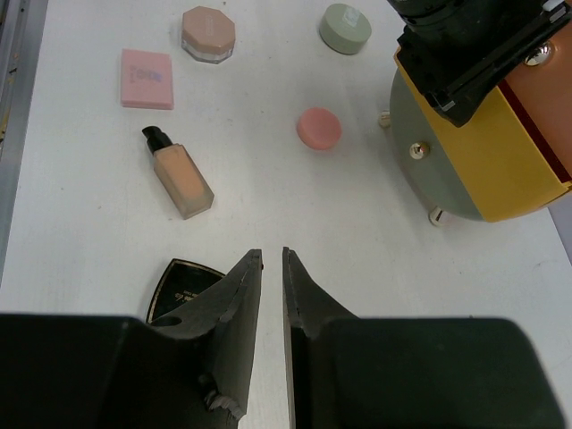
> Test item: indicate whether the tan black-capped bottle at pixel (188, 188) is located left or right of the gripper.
left
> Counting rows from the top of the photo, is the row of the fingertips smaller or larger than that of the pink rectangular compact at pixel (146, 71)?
larger
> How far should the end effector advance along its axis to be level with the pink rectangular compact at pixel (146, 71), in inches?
11.8in
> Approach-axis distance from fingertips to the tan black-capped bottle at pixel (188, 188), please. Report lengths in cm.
15.4cm
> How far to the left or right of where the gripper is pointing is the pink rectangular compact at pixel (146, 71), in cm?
15.6cm to the left
